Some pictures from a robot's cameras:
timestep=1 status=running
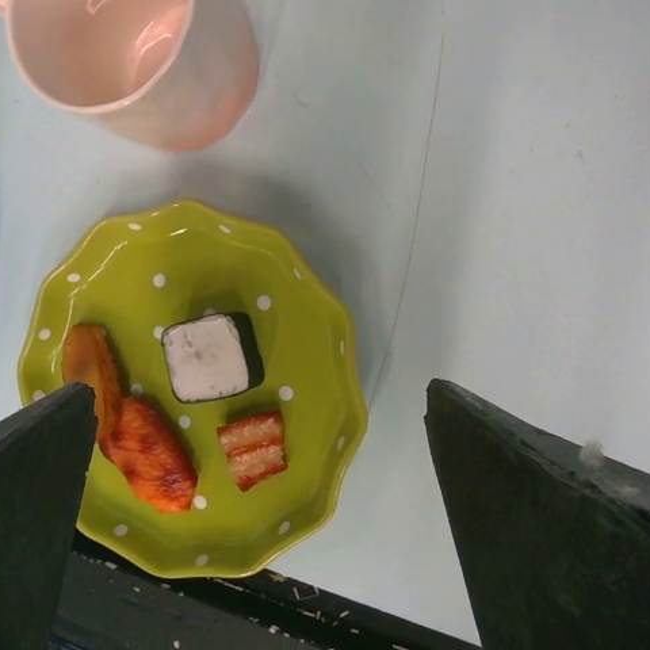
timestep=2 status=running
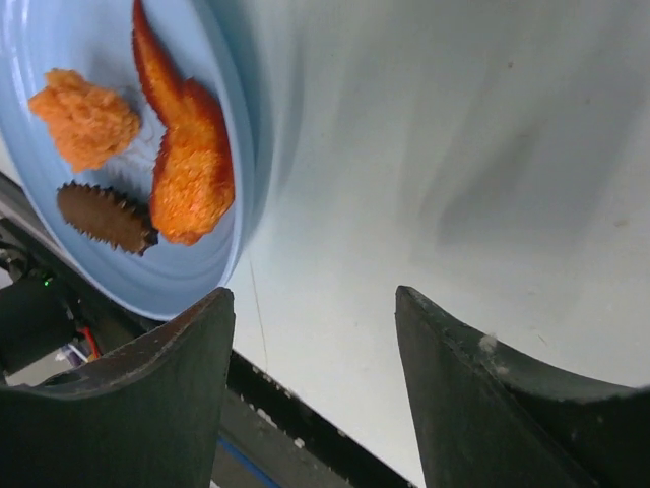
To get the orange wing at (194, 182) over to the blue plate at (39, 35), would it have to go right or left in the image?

left

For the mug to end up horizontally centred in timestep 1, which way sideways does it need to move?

right

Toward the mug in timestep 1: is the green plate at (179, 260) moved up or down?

up

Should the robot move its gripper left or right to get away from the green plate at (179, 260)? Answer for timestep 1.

right

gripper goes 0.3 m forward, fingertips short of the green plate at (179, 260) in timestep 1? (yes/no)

no

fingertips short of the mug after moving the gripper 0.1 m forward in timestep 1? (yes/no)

yes

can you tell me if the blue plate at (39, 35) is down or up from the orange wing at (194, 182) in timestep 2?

up

